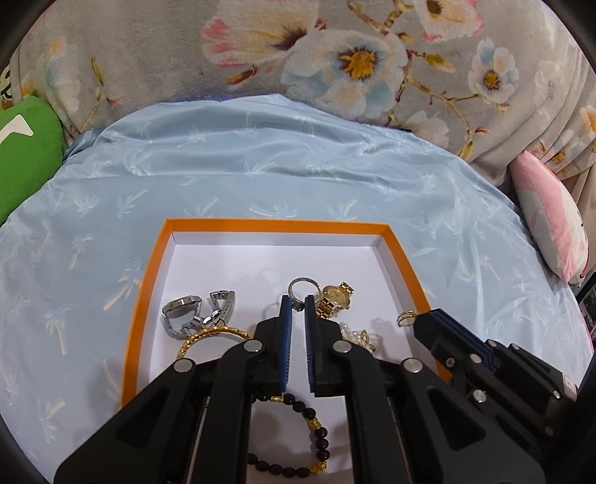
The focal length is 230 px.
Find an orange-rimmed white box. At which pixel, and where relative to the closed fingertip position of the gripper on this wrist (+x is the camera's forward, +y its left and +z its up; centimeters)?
(149, 283), offset (0.7, 10.6, 0.5)

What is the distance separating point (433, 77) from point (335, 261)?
0.412m

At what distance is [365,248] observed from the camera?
0.227m

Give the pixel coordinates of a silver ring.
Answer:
[303, 285]

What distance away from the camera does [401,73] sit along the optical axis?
302 millimetres

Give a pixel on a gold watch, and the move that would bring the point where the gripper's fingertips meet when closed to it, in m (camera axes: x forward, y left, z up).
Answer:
(333, 298), offset (0.034, -0.027, -0.007)

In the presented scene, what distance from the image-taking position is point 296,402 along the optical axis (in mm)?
113

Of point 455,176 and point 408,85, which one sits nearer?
point 408,85

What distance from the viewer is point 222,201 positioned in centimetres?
24.5

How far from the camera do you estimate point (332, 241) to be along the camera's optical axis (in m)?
0.217

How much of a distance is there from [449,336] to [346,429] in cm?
8.8

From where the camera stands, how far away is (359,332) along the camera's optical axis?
0.532ft

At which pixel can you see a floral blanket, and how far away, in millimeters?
(335,56), 281 millimeters

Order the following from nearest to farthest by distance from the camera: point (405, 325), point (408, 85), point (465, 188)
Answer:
point (405, 325)
point (408, 85)
point (465, 188)

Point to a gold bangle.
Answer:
[212,332]

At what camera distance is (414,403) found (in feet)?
0.160

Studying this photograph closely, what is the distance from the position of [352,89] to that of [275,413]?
45.4 centimetres

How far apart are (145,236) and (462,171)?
59.5 centimetres

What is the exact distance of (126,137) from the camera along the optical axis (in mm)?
278

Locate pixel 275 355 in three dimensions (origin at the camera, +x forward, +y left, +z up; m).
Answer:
(0.077, 0.008, -0.042)

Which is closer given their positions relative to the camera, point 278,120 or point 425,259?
point 425,259

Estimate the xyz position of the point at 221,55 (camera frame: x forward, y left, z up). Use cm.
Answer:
(26.3, 12.2, 30.1)

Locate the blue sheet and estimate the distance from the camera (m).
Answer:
[261, 168], 0.295 m
